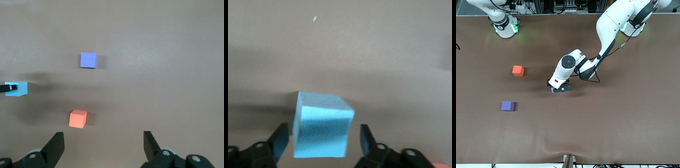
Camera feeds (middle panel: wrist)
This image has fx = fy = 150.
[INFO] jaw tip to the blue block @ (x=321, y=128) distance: 2 cm
